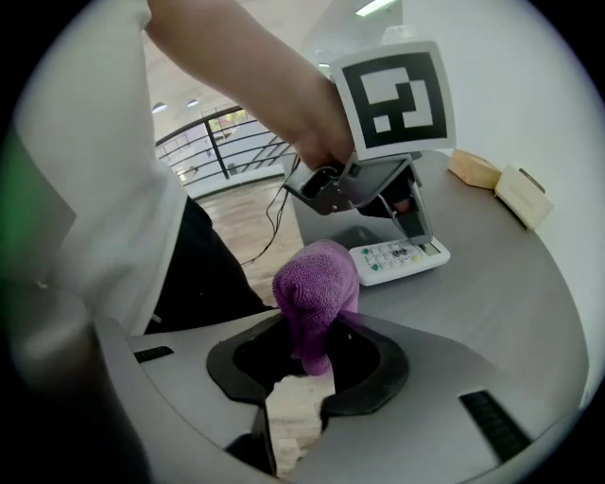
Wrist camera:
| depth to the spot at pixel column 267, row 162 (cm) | 204 |
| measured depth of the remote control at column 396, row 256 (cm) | 15 |
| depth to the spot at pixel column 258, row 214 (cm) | 146 |
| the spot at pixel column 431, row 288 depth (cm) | 14 |
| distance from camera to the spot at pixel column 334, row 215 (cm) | 23 |
